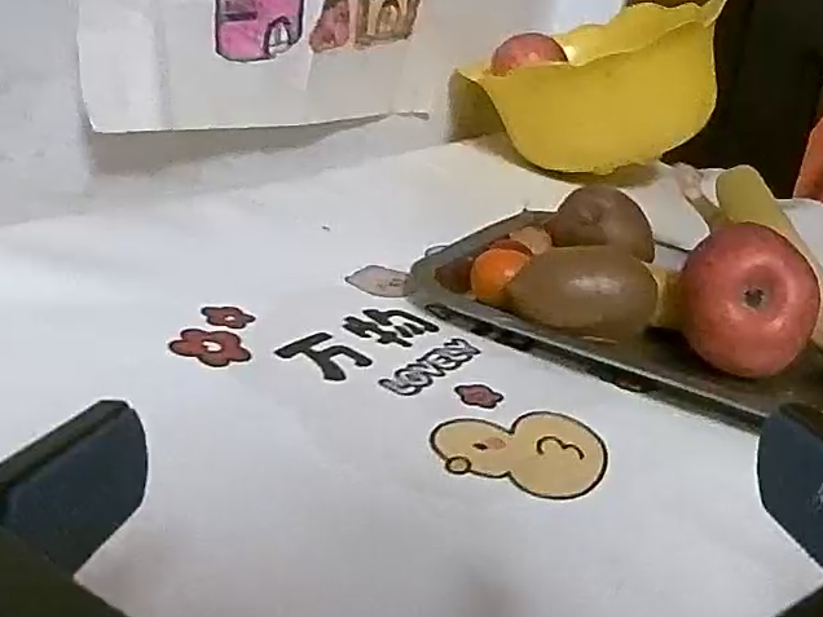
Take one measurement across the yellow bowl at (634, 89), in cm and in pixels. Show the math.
Actual size ≈ 16.7 cm
Edges: (508, 133), (712, 57)
Size in the image = √((712 − 508)² + (133 − 57)²) = 218 px
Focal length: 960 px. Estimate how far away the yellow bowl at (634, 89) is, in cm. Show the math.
Depth = focal length × actual size / size in the image = 960 × 16.7 / 218 = 73.5 cm
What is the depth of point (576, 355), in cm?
41.7
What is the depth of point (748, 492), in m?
0.332
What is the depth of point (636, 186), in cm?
77.3
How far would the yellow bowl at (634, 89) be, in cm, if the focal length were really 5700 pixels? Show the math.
Depth = focal length × actual size / size in the image = 5700 × 16.7 / 218 = 436.7 cm
